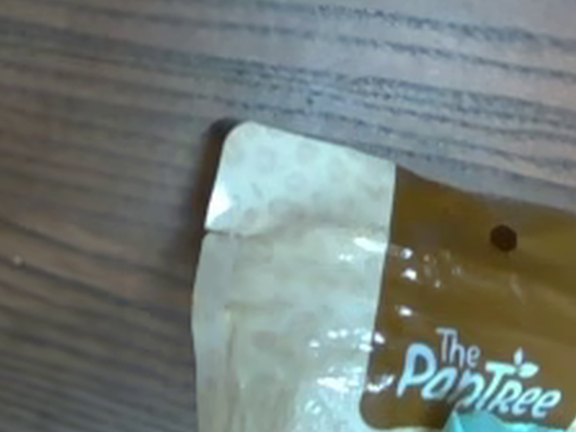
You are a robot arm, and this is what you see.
Measured from the camera, the point at (x=414, y=366) is 199 mm away.
The point at (x=251, y=319) lies at roughly 197 mm from the camera.
In camera coordinates, the point at (x=65, y=19) has a depth of 211 mm.
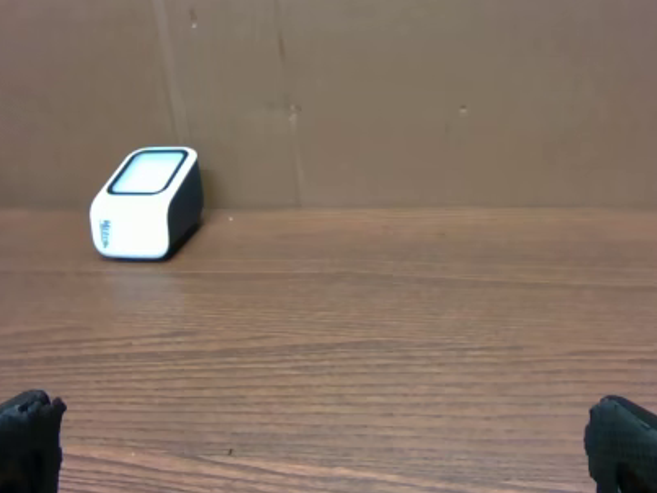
Measured from the camera, the point at (x=155, y=54) is 607 mm away.
The point at (x=227, y=266) lies at roughly 537 mm from the camera.
In camera coordinates, the point at (x=476, y=20) has a depth of 525 mm.
